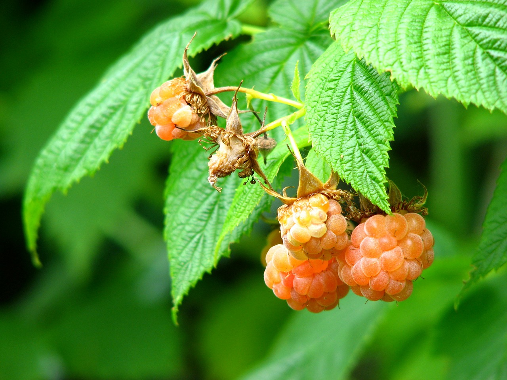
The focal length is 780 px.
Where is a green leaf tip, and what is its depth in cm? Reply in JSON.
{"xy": [353, 120], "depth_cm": 15.0}
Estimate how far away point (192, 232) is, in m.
0.18
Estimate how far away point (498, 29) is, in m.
0.14
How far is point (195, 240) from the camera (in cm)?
18.3
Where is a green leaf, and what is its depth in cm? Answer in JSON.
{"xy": [193, 217], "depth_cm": 18.6}
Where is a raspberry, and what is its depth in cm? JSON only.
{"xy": [387, 256], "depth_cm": 14.6}
